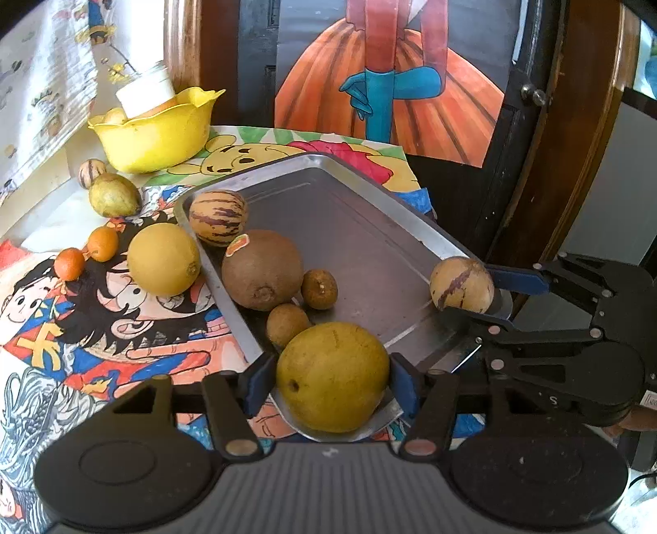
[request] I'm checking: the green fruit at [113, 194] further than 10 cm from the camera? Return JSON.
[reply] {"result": true}
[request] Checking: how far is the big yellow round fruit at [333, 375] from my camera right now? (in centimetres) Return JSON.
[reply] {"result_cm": 12.1}
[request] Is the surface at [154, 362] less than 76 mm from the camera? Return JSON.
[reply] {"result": false}
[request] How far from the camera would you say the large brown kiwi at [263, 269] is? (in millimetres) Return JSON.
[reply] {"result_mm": 184}
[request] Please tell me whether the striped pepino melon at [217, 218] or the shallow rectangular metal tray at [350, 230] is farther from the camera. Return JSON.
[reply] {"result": "shallow rectangular metal tray"}
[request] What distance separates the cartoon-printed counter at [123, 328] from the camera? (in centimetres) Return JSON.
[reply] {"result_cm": 18.7}
